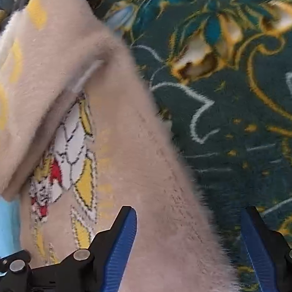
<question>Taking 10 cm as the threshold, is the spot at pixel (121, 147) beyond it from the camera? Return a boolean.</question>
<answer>True</answer>
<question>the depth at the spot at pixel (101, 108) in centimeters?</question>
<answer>20.2</answer>
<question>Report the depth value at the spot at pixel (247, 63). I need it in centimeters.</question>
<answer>13.0</answer>
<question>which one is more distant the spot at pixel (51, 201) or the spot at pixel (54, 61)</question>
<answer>spot at pixel (51, 201)</answer>
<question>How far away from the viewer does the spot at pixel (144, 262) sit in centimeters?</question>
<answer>13.4</answer>
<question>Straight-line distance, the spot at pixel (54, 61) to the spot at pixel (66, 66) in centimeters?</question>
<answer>1.6</answer>
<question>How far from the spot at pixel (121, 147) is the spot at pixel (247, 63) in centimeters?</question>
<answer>10.7</answer>
